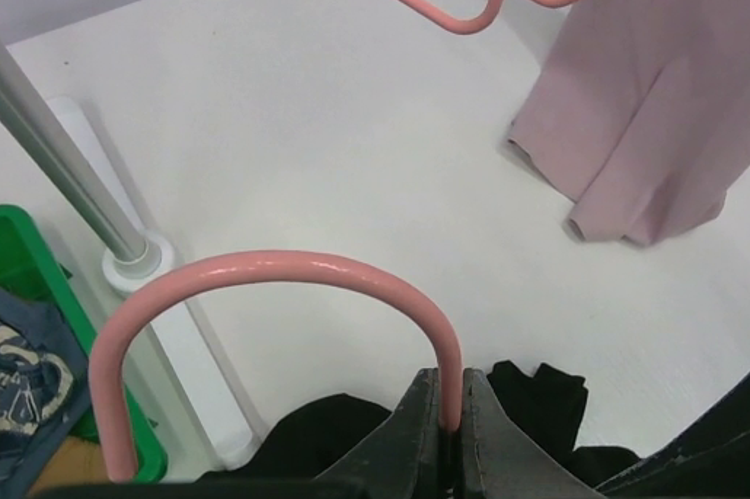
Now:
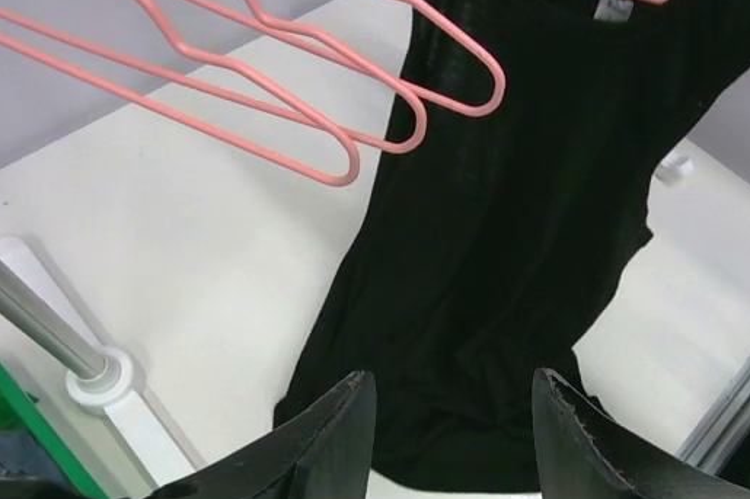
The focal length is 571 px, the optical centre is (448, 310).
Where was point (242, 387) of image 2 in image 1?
[286, 300]
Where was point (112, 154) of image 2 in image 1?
[185, 28]
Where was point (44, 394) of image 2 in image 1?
[78, 271]
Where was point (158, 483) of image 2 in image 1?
[183, 386]
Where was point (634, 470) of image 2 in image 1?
on the gripper
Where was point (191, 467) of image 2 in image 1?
[220, 375]
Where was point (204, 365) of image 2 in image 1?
hidden
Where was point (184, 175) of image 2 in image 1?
[257, 62]
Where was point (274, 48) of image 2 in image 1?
out of view
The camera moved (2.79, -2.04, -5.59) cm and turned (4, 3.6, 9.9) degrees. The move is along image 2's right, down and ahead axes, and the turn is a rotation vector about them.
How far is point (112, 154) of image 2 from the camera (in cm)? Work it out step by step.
Match in image 1: (185, 28)
Lens distortion: small
Without the rotation = (185, 28) rotated by (-4, -3.6, -9.9) degrees = (107, 119)
Shift in y = 119 - 154 = -35 px
Pixels from centre = 119 - 310 = -191 px
Depth = (focal length × move down - pixels from centre × move ahead) / shift = (571 × (-2.04) - (-191) × (-5.59)) / (-35) = (-1164.84 - 1067.69) / (-35) = -2232.53 / (-35) = 63.8 cm
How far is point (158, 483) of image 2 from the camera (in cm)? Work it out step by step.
Match in image 1: (183, 386)
Lens distortion: small
Without the rotation = (183, 386) rotated by (-4, -3.6, -9.9) degrees = (155, 480)
Shift in x = 155 - 158 = -3 px, too small to triangulate
Estimated depth ≈ 46.3 cm
